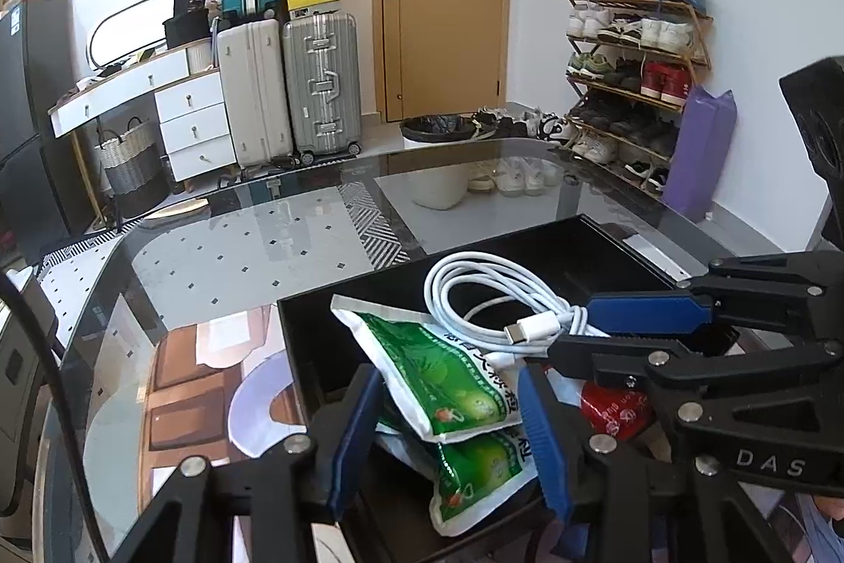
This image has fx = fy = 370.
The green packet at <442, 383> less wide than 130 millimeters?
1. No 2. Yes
2
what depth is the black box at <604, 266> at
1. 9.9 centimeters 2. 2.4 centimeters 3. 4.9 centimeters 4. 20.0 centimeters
4
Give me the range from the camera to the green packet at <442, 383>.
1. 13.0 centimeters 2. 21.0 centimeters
1
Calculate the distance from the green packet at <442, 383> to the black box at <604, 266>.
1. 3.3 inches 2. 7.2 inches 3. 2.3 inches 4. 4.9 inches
4
